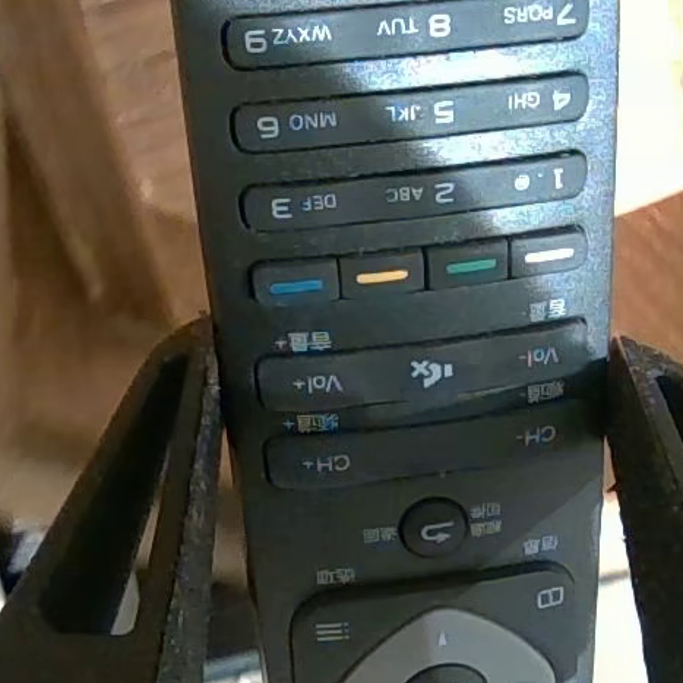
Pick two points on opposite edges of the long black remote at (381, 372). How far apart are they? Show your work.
True size ~ 4.2 cm
Endpoints: (223, 372), (601, 372)
Size in the image = 601 - 223 = 378 px
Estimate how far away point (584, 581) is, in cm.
11.5
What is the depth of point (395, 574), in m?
0.111
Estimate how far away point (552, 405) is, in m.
0.108
